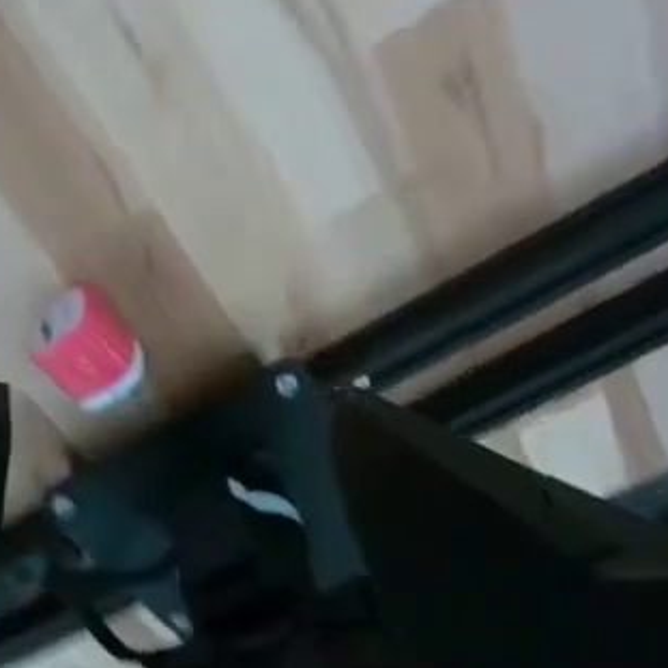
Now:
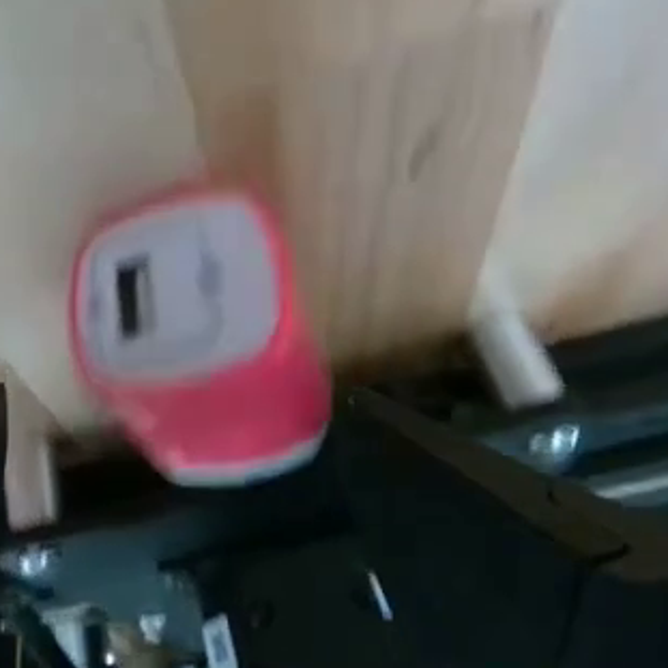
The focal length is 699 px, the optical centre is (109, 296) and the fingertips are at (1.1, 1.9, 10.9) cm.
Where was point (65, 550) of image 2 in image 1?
[74, 495]
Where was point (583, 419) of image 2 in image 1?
[297, 371]
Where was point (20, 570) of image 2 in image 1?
[53, 518]
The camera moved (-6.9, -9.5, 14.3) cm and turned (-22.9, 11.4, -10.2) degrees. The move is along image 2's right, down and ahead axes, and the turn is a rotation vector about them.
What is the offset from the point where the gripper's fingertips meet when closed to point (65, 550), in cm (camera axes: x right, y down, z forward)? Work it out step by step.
Same point in image 1: (74, 495)
Lens distortion: small
Without the rotation = (74, 495) rotated by (22.9, -11.4, 10.2) degrees = (-77, 190)
Disparity in y = 190 - 550 = -360 px
Pixels from centre = 190 - 296 = -106 px
Depth = (focal length · move down - pixels from centre · move ahead) / disparity = (699 · (-9.5) - (-106) · 14.3) / (-360) = (-6640.5 - (-1515.8)) / (-360) = -5124.7 / (-360) = 14.2 cm
Right of the camera = (x - centre x) · depth / focal length = (65 - 109) · 14.2 / 699 = -0.9 cm
Down from the camera = (y - centre y) · depth / focal length = (550 - 296) · 14.2 / 699 = 5.2 cm
From the fingertips = (right, down, depth) - fingertips = (-0.9, 5.2, 14.2) - (1.1, 1.9, 10.9) = (-2.0, 3.3, 3.3) cm
If I closed now, would that point be between the fingertips? no
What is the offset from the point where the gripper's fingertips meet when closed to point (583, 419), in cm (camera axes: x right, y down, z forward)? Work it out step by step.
Same point in image 1: (297, 371)
Lens distortion: small
Without the rotation = (297, 371) rotated by (22.9, -11.4, 10.2) degrees = (165, 108)
Disparity in x = 165 - 583 = -418 px
Pixels from centre = 165 - 109 = 56 px
Depth = (focal length · move right - pixels from centre · move ahead) / disparity = (699 · (-6.9) - 56 · 14.3) / (-418) = (-4823.1 - 800.8) / (-418) = -5623.9 / (-418) = 13.5 cm
Right of the camera = (x - centre x) · depth / focal length = (583 - 109) · 13.5 / 699 = 9.2 cm
Down from the camera = (y - centre y) · depth / focal length = (419 - 296) · 13.5 / 699 = 2.4 cm
From the fingertips = (right, down, depth) - fingertips = (9.2, 2.4, 13.5) - (1.1, 1.9, 10.9) = (8.1, 0.5, 2.6) cm
If I closed now, would that point be between the fingertips? no
